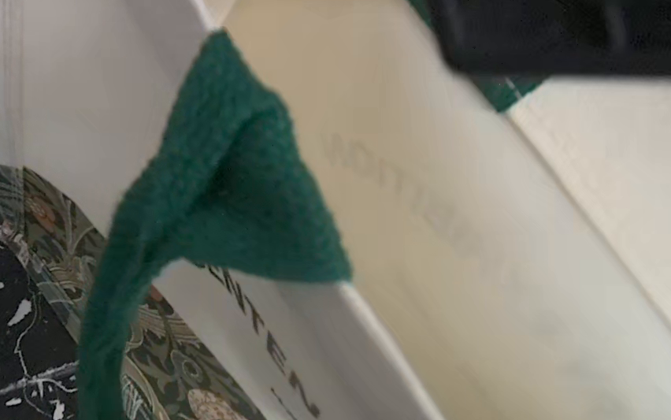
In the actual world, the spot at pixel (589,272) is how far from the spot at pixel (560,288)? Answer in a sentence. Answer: My estimate is 0.009 metres.
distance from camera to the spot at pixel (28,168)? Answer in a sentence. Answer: It's roughly 0.176 metres from the lens.
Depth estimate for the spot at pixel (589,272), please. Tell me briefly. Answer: Maybe 0.170 metres.
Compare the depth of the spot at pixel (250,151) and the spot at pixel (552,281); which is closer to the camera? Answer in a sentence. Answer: The spot at pixel (250,151) is closest.
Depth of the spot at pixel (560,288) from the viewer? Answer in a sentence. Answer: The camera is 0.172 metres from the spot at pixel (560,288).
